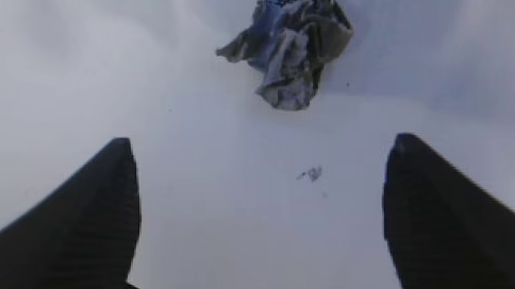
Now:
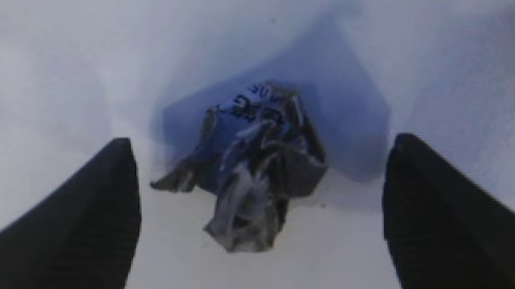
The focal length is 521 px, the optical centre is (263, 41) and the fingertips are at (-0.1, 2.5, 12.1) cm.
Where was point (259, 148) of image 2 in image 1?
[300, 20]
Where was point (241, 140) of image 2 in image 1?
[285, 13]
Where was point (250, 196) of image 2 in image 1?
[294, 43]
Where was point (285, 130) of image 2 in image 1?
[320, 8]
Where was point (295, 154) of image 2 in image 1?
[327, 23]
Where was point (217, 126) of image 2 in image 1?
[266, 12]
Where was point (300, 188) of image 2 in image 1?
[332, 51]
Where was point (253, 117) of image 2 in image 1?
[295, 1]
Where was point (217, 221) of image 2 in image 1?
[266, 81]
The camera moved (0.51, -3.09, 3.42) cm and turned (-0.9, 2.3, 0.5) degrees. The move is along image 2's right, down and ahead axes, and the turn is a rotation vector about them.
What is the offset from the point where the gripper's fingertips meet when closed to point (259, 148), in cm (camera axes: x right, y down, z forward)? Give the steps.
Match in image 1: (300, 20)
Lens distortion: small
With the camera's turn undone = (300, 20) rotated by (0.9, -2.3, -0.5) degrees = (279, 12)
Disparity in y = 12 − 148 = -136 px
Pixels from centre = 12 − 41 = -29 px
Depth = (focal length × move down − pixels from centre × move ahead) / disparity = (521 × (-3.09) − (-29) × 3.42) / (-136) = (-1609.89 − (-99.18)) / (-136) = -1510.71 / (-136) = 11.1 cm
Right of the camera = (x − centre x) × depth / focal length = (259 − 263) × 11.1 / 521 = -0.1 cm
Down from the camera = (y − centre y) × depth / focal length = (148 − 41) × 11.1 / 521 = 2.3 cm
Offset = (right, down, depth) − fingertips = (-0.1, 2.3, 11.1) − (-0.1, 2.5, 12.1) = (0.0, -0.2, -1.0) cm
If I closed now, would that point be between the fingertips? yes
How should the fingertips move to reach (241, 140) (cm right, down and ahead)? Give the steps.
Match in image 1: (285, 13)
Lens distortion: small
With the camera's turn undone = (285, 13) rotated by (0.9, -2.3, -0.5) degrees = (264, 5)
Disparity in y = 5 − 140 = -135 px
Pixels from centre = 5 − 41 = -36 px
Depth = (focal length × move down − pixels from centre × move ahead) / disparity = (521 × (-3.09) − (-36) × 3.42) / (-135) = (-1609.89 − (-123.12)) / (-135) = -1486.77 / (-135) = 11.0 cm
Right of the camera = (x − centre x) × depth / focal length = (241 − 263) × 11.0 / 521 = -0.5 cm
Down from the camera = (y − centre y) × depth / focal length = (140 − 41) × 11.0 / 521 = 2.1 cm
Offset = (right, down, depth) − fingertips = (-0.5, 2.1, 11.0) − (-0.1, 2.5, 12.1) = (-0.4, -0.4, -1.1) cm
If I closed now, would that point be between the fingertips? yes
